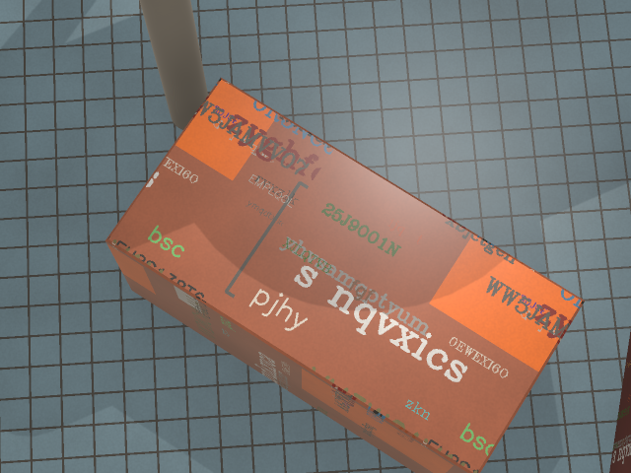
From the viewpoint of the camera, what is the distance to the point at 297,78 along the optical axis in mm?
525

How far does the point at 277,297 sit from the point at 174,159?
5.5 cm

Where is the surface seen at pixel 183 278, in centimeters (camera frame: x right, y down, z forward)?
(-4.0, 1.3, 43.1)

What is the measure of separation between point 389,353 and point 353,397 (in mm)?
17

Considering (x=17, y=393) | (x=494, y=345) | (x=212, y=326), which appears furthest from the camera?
(x=17, y=393)

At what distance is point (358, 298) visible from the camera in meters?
0.430

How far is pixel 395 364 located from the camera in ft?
1.395

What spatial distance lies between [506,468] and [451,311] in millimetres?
86

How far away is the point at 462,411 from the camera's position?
1.384 ft

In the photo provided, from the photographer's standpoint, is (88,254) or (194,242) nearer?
(194,242)

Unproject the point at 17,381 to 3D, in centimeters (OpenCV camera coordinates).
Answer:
(-10.4, 5.1, 49.5)

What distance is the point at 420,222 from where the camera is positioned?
437 millimetres

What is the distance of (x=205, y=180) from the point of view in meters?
0.439

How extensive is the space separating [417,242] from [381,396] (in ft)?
0.160

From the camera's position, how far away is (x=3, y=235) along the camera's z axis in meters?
0.509

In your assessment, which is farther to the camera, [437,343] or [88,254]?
[88,254]

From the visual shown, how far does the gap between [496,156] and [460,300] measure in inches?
4.02

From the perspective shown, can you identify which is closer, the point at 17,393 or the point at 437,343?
the point at 437,343

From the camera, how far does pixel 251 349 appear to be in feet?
1.495

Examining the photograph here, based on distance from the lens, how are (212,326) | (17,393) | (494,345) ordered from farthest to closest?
(17,393) > (212,326) > (494,345)

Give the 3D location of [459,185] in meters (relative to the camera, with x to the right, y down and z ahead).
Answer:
(0.052, -0.018, 0.515)

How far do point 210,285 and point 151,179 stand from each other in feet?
0.126

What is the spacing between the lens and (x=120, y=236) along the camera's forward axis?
435 millimetres
